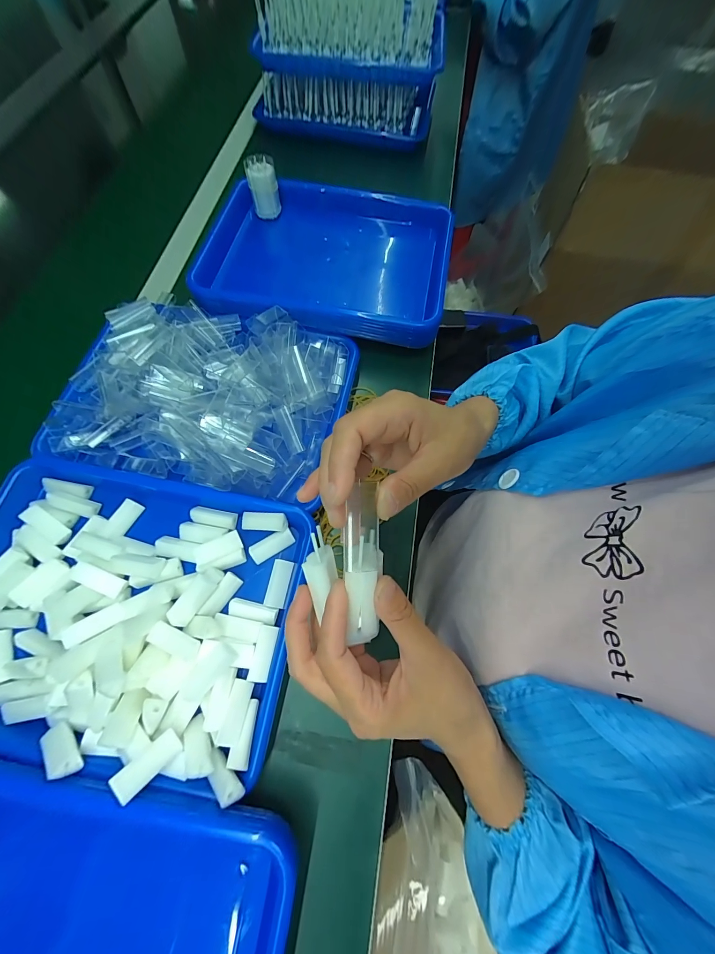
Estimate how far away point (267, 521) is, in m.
0.343
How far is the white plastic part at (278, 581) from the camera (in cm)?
33.7
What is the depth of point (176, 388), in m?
0.360
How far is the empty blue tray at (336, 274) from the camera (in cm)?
47.2
